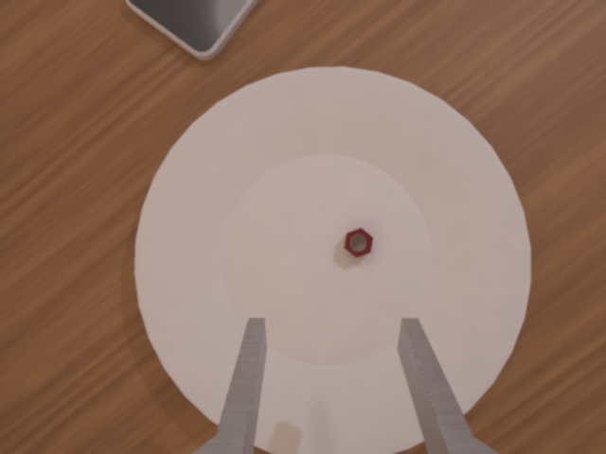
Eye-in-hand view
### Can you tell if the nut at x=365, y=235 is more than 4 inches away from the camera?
yes

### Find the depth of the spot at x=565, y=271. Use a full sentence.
Judging by eye, the spot at x=565, y=271 is 8.5 inches from the camera.

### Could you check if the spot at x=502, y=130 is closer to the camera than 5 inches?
no

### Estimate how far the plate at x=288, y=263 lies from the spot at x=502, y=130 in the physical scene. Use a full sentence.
From the spot at x=502, y=130 to the plate at x=288, y=263 it is 6.2 inches.

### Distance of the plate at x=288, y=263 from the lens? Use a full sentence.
The camera is separated from the plate at x=288, y=263 by 8.9 inches.

